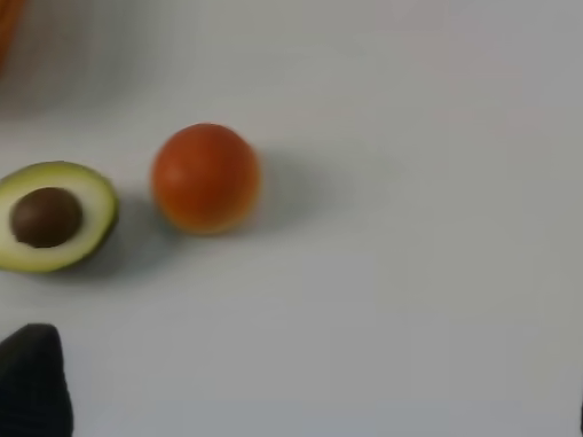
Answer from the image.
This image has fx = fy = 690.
Prompt: With left and right reversed by mistake, which of the halved avocado or the orange-red round fruit at x=205, y=178 would be picked as 'the one on the right'?
(1) the orange-red round fruit
(2) the halved avocado
Response: 2

Prompt: A guess about which side of the orange-red round fruit at x=205, y=178 the halved avocado is on turned out incorrect. Which side was guessed, left or right?
(1) left
(2) right
Response: 2

